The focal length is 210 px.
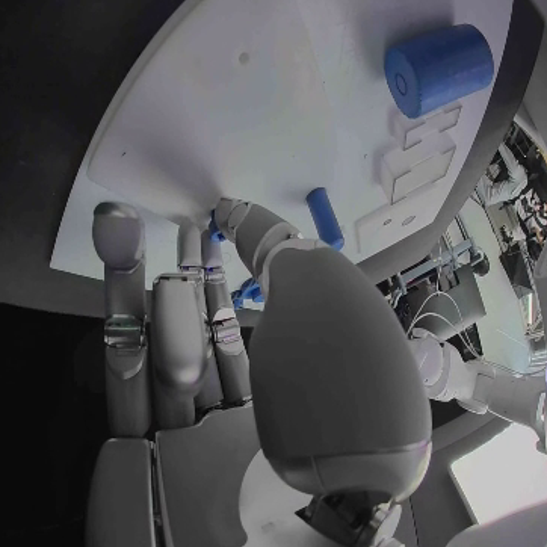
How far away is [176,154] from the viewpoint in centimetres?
8.4

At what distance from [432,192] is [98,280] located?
0.396m

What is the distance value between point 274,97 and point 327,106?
31mm

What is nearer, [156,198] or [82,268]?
[156,198]

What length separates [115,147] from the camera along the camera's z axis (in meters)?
0.066

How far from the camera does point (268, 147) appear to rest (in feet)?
0.333

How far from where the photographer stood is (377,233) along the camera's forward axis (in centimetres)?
26.8

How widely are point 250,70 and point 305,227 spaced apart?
0.425ft

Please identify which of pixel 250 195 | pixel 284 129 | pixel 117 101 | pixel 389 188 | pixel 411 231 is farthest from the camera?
pixel 411 231

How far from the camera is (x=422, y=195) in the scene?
20.7cm

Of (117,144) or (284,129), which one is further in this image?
(284,129)

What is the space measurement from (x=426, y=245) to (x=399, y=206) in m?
0.375

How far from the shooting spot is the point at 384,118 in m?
0.117

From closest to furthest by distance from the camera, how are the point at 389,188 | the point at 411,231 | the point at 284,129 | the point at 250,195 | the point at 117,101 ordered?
the point at 117,101 < the point at 284,129 < the point at 250,195 < the point at 389,188 < the point at 411,231

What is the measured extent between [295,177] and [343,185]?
64mm

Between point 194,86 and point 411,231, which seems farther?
point 411,231

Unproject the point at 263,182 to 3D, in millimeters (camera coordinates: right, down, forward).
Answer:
(-6, -46, 121)

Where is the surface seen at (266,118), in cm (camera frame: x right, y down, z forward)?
(-0.2, -6.0, 8.8)

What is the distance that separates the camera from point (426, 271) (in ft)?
3.838

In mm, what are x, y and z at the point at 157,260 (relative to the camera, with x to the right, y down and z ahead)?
(-106, -10, 167)

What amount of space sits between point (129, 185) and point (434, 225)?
494mm

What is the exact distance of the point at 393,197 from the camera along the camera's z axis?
16.5cm

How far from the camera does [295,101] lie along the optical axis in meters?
0.085
